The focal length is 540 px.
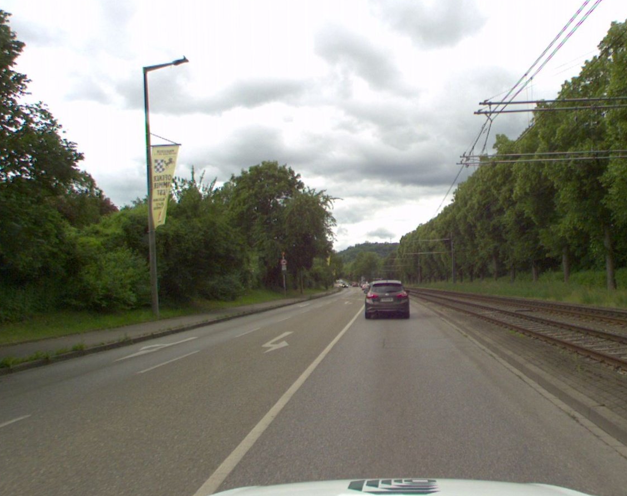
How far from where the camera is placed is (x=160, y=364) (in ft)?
35.8

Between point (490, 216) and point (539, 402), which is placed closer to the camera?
point (539, 402)

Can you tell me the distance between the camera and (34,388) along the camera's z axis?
9.29 meters

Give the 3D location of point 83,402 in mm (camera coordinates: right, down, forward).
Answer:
(-3004, 2053, 7625)

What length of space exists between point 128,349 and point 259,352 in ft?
16.4

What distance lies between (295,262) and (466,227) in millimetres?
23199

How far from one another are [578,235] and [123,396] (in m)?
33.4

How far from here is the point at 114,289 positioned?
22904mm

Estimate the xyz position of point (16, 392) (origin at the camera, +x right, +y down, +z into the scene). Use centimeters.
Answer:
(-448, 222, 892)

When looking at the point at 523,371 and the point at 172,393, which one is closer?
the point at 172,393

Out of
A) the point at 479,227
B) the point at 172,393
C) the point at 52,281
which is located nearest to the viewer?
the point at 172,393

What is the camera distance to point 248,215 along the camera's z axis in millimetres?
61368

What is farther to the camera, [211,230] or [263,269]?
[263,269]

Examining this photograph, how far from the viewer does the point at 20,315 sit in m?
18.6

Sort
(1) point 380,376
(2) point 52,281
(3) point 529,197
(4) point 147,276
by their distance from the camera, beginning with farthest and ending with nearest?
(3) point 529,197
(4) point 147,276
(2) point 52,281
(1) point 380,376

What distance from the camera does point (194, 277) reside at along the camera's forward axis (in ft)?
106

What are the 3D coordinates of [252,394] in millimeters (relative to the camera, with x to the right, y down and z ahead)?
(-765, 1928, 7259)

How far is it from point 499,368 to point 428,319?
11.2m

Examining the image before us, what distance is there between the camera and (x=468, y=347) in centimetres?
1128

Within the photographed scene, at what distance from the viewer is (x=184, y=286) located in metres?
32.2

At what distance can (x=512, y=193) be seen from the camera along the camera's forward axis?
45.0 m

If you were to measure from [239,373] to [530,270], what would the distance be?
48.2 metres

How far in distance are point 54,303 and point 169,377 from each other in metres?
13.7
